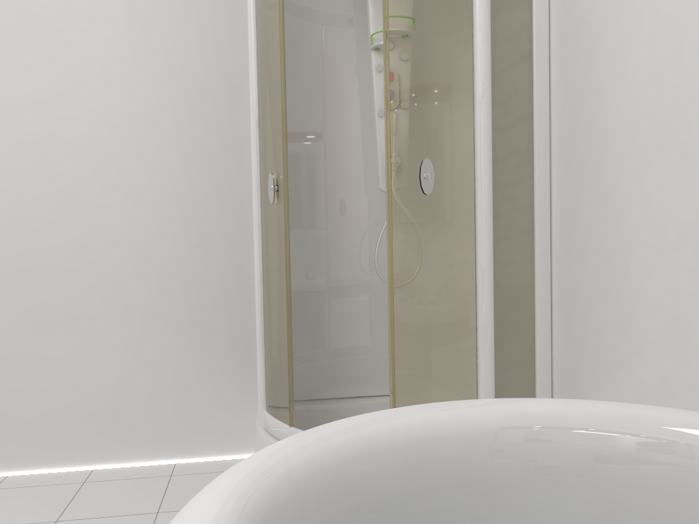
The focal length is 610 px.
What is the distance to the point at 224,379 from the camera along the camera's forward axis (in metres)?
2.60

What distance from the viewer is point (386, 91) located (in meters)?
1.79

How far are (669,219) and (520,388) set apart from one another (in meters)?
0.73

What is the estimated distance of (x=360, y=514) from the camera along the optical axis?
0.89 metres

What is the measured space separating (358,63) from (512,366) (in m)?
1.48

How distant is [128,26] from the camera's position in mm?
2493

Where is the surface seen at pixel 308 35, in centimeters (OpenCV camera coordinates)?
(-17, -97, 258)

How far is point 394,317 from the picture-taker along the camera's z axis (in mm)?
1819

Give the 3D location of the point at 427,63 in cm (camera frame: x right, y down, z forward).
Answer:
(23, -58, 178)

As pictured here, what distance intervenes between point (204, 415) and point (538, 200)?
5.40 feet

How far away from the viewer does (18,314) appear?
97.2 inches

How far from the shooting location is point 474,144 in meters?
1.79

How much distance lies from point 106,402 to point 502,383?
1.65 meters

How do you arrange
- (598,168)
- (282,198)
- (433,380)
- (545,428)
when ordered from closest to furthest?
(545,428) < (598,168) < (433,380) < (282,198)

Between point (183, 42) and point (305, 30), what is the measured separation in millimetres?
511

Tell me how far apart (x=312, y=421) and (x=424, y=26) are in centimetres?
163

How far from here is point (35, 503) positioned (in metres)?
2.21

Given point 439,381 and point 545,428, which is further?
point 439,381

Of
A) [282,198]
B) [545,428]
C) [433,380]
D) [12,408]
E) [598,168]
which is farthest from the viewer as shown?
[12,408]

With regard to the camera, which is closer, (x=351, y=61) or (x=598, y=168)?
(x=598, y=168)

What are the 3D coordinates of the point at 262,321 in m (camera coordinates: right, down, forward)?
(-0.32, 0.22, 2.25)

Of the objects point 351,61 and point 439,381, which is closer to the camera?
point 439,381

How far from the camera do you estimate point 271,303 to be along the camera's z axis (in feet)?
7.06
